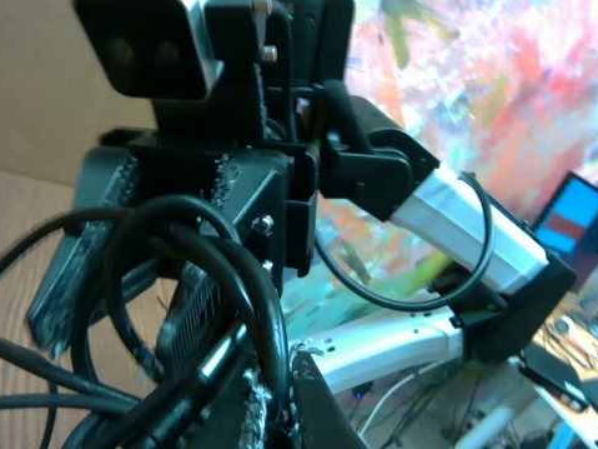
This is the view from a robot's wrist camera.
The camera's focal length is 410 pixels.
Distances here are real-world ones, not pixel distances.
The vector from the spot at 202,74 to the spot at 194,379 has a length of 106 millimeters.
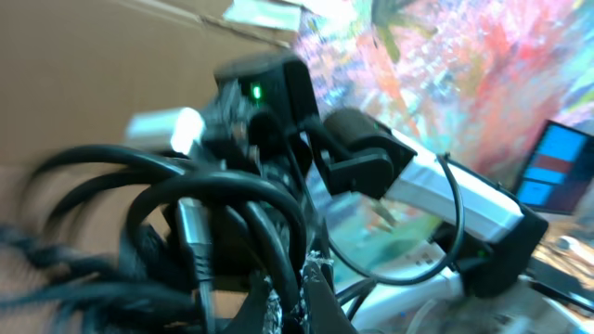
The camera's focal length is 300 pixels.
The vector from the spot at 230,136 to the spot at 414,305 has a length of 344 millimeters.
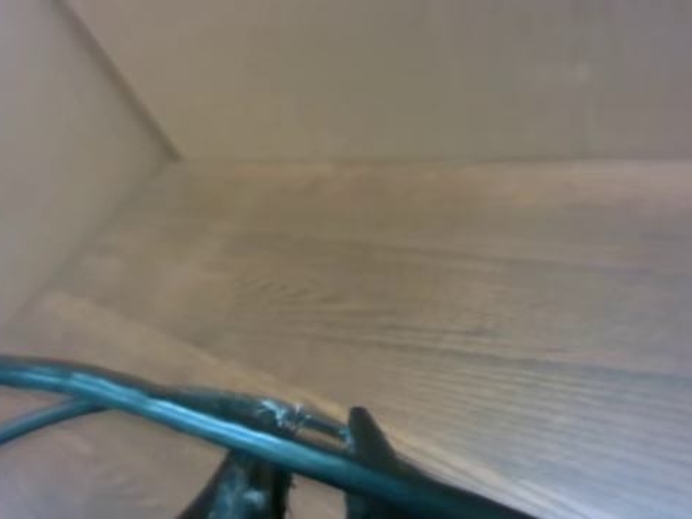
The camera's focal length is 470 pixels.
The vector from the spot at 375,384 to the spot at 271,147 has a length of 522 millimeters.
